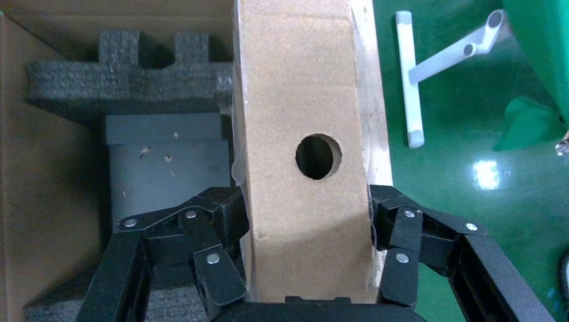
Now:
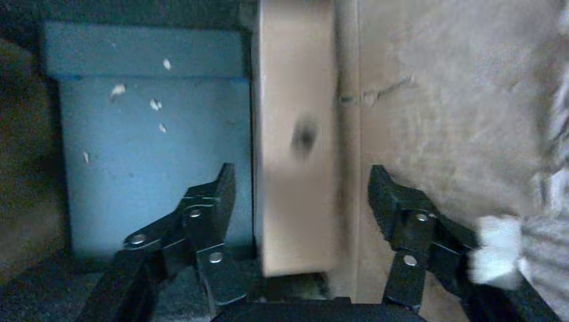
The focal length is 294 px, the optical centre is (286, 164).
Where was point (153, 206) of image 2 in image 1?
hidden
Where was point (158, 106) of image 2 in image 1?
[170, 159]
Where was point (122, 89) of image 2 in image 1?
[147, 150]
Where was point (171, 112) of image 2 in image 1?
[178, 162]
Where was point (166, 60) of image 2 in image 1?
[175, 132]
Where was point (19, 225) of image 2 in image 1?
[84, 238]
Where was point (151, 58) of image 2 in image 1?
[166, 132]
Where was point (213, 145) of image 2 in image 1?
[205, 183]
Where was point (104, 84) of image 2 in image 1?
[136, 148]
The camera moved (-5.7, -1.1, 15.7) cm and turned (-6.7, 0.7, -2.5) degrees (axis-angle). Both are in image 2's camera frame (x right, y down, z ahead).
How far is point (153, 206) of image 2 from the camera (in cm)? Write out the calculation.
Match in image 1: hidden, so can't triangulate
Depth ≈ 30.2 cm
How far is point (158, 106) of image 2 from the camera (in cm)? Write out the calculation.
Match in image 1: (170, 159)
Lens distortion: small
With the camera's turn undone = (170, 159) rotated by (6.7, -0.7, 2.5) degrees = (166, 119)
Disparity in y = 119 − 106 = 13 px
Pixels from centre = 119 − 164 = -45 px
Depth = (focal length × move down − pixels from centre × move ahead) / disparity = (294 × (-1.1) − (-45) × 15.7) / 13 = (-323.4 − (-706.5)) / 13 = 383.1 / 13 = 29.5 cm
